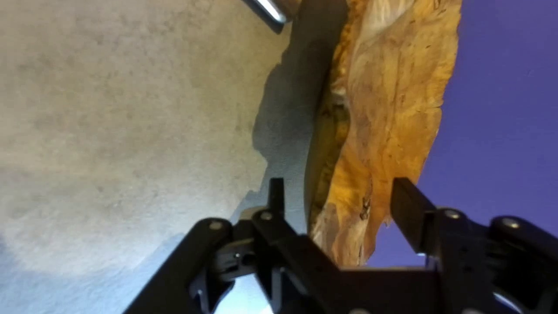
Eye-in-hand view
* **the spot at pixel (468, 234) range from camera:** 103 millimetres.
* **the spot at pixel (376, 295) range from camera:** 83 millimetres.
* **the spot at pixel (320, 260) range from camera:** 90 millimetres.
